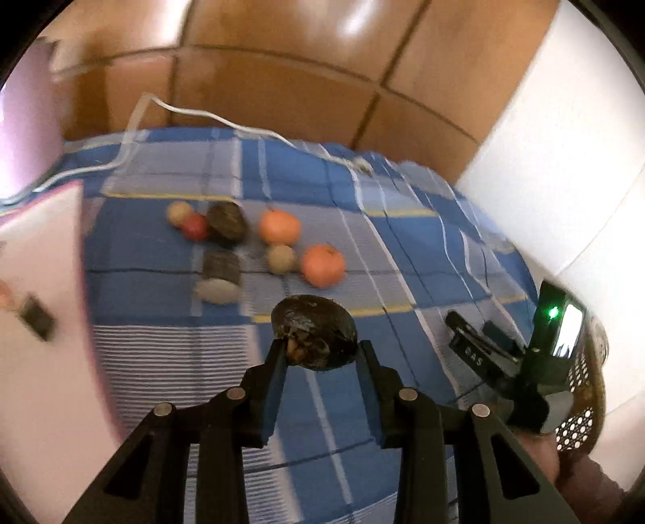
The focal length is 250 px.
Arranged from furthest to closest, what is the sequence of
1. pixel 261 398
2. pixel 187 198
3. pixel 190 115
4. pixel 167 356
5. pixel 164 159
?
1. pixel 190 115
2. pixel 164 159
3. pixel 187 198
4. pixel 167 356
5. pixel 261 398

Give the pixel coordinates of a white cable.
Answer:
(229,123)

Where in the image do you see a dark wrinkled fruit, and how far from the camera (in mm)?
[315, 337], 106 mm

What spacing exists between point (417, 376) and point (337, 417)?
0.286ft

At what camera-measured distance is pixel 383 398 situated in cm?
7.2

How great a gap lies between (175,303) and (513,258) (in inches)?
26.11

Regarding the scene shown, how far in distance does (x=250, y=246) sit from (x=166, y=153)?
0.737 ft

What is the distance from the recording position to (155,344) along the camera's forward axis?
143 mm

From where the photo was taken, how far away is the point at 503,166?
1.650 ft

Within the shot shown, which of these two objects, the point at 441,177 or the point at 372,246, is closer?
the point at 372,246

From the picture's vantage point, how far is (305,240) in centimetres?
26.4

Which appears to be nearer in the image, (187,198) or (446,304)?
(187,198)

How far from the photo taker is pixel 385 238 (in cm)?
31.8

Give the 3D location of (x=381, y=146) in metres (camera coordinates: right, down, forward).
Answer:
(0.144, -0.315, 0.508)

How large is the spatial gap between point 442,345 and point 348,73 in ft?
1.586

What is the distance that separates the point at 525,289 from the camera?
421 millimetres

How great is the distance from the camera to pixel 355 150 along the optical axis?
0.506 metres

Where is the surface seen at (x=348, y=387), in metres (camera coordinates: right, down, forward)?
(0.021, 0.081, 0.175)

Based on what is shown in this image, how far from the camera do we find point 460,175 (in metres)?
0.638
